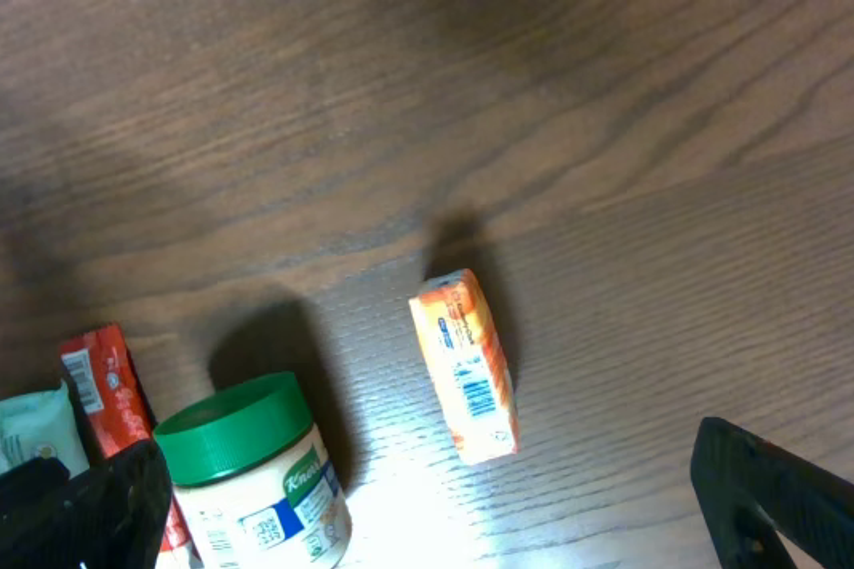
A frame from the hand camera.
the orange box at column 456, row 330/the jar closer to jaws: orange box
fingertip-to-red pack lateral offset (mm): left by 167
forward TCP travel left to the red pack (mm): 153
